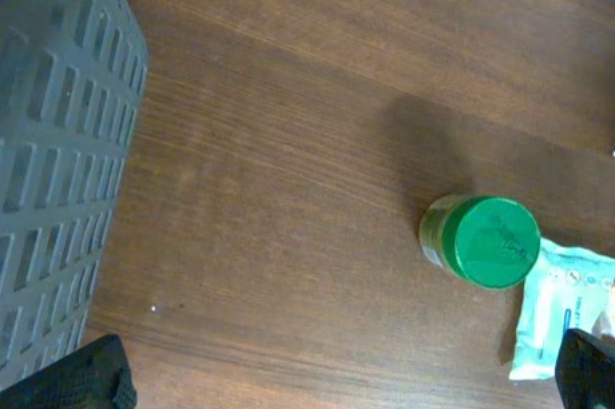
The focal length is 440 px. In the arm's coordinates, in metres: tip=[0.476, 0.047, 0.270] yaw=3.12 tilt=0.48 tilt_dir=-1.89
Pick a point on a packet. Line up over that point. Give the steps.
Packet: pixel (572, 276)
Spot straight below the gripper: (295, 242)
Offset right in the image ≈ 0.242 m
Offset up in the image ≈ -0.027 m
Image right, in the arm's axes = (cos(yaw), sin(yaw)) = (cos(3.12), sin(3.12)) = (-1.000, 0.022)
Image up, in the arm's axes = (-sin(yaw), cos(yaw)) = (-0.022, -1.000)
Move = offset right × image right + offset up × image up = 0.242 × (-1.000, 0.022) + (-0.027) × (-0.022, -1.000) = (-0.241, 0.032) m
Goal = tip + move = (0.476, 0.047) + (-0.241, 0.032) = (0.235, 0.079) m
Distance to move = √((-0.241)² + 0.032²) = 0.243 m
Already lined up (within 0.02 m)? 0.243 ≥ 0.02, so no
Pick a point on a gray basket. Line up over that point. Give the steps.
Gray basket: pixel (34, 56)
Spot straight below the gripper: (295, 242)
Offset right in the image ≈ -0.106 m
Offset up in the image ≈ 0.088 m
Image right, in the arm's axes = (cos(yaw), sin(yaw)) = (cos(3.12), sin(3.12)) = (-1.000, 0.022)
Image up, in the arm's axes = (-sin(yaw), cos(yaw)) = (-0.022, -1.000)
Move = offset right × image right + offset up × image up = -0.106 × (-1.000, 0.022) + 0.088 × (-0.022, -1.000) = (0.104, -0.090) m
Goal = tip + move = (0.476, 0.047) + (0.104, -0.090) = (0.580, -0.043) m
Distance to move = √(0.104² + (-0.090)²) = 0.138 m
Already lined up (within 0.02 m)? 0.138 ≥ 0.02, so no
